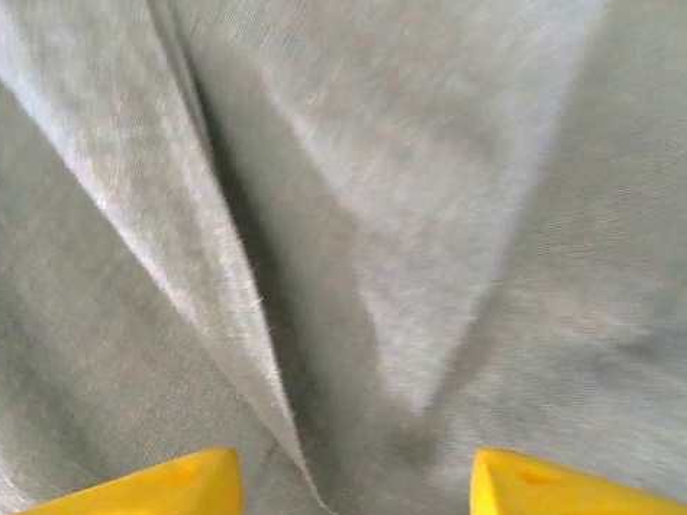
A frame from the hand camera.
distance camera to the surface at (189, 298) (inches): 6
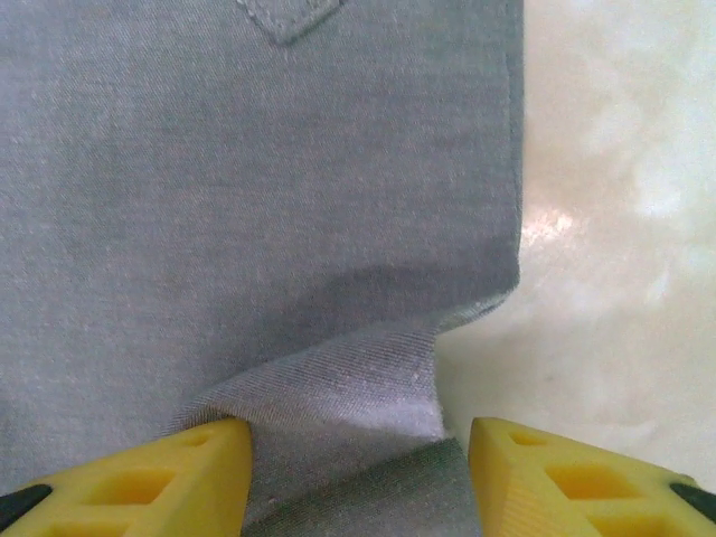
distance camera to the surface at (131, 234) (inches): 4
